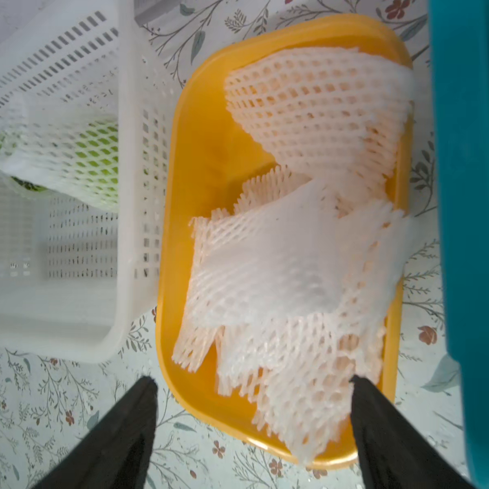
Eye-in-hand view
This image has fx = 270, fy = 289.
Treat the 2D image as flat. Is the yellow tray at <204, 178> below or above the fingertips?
above

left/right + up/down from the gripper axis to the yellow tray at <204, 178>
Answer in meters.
left by 0.045 m, up by 0.026 m

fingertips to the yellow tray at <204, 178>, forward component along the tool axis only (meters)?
0.171 m

